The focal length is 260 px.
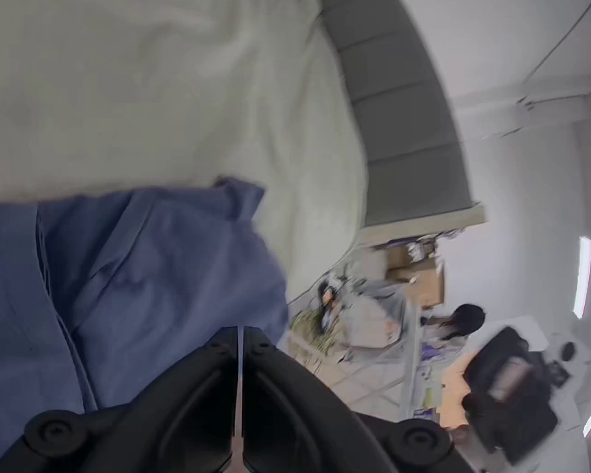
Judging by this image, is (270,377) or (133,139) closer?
(270,377)

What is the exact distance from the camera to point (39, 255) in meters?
0.087

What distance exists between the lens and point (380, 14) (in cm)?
51.7

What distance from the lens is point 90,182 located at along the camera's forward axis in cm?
12.1

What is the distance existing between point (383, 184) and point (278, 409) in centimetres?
63.5

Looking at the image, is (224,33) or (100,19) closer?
(100,19)

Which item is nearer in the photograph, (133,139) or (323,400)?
(323,400)

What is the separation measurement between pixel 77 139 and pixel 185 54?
0.458 feet

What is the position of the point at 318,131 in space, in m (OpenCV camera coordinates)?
(0.049, -0.200, 0.474)

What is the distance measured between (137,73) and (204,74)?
8.1 centimetres

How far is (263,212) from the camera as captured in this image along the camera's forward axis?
29.6cm

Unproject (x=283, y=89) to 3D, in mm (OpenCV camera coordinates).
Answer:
(-11, -227, 362)

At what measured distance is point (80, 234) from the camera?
0.108 meters

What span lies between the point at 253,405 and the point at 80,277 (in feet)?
0.359

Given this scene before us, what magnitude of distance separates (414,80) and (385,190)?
298 millimetres

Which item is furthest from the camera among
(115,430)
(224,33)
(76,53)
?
(224,33)

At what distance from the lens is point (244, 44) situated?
0.883 ft

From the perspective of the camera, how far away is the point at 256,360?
80 millimetres

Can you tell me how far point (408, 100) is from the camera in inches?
22.07

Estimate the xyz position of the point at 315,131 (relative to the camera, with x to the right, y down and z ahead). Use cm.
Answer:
(4.3, -19.5, 46.1)

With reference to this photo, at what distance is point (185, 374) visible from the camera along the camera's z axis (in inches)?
2.72

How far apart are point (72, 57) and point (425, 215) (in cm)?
69.4

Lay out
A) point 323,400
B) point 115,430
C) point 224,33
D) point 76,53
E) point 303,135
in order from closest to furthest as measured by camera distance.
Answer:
point 115,430 < point 323,400 < point 76,53 < point 224,33 < point 303,135
